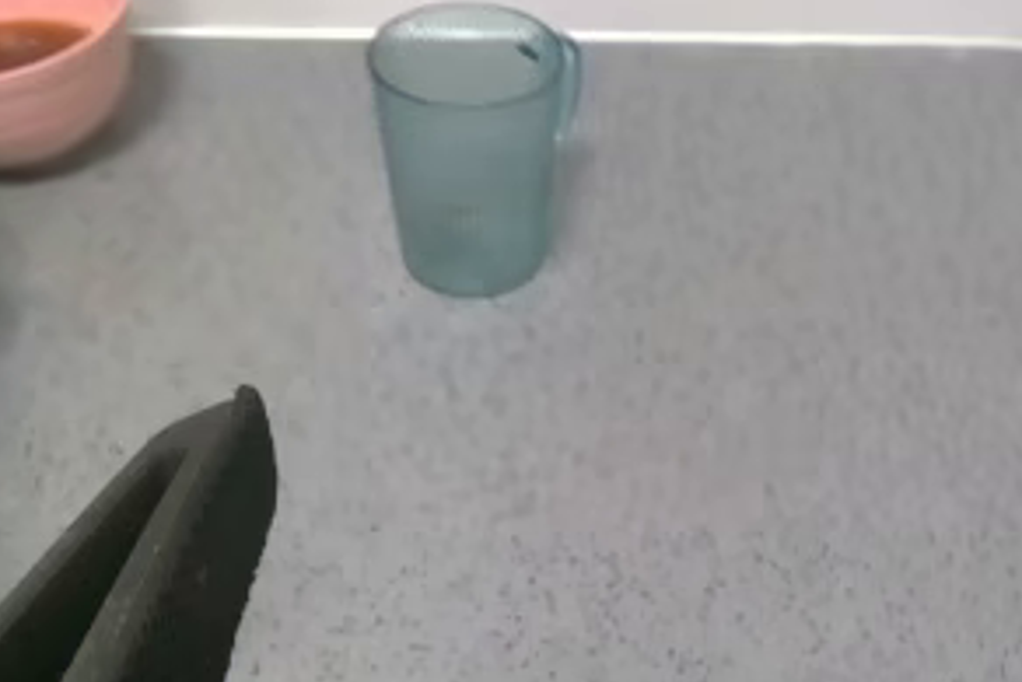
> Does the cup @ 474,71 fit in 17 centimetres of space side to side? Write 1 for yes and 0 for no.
1
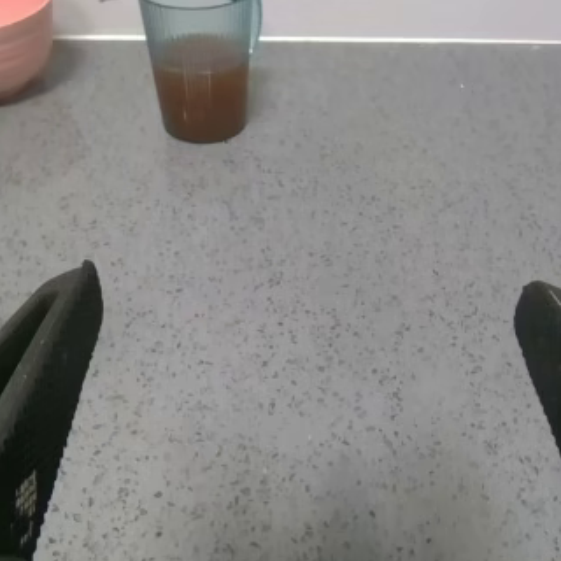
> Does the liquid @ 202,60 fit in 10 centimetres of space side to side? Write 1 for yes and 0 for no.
1
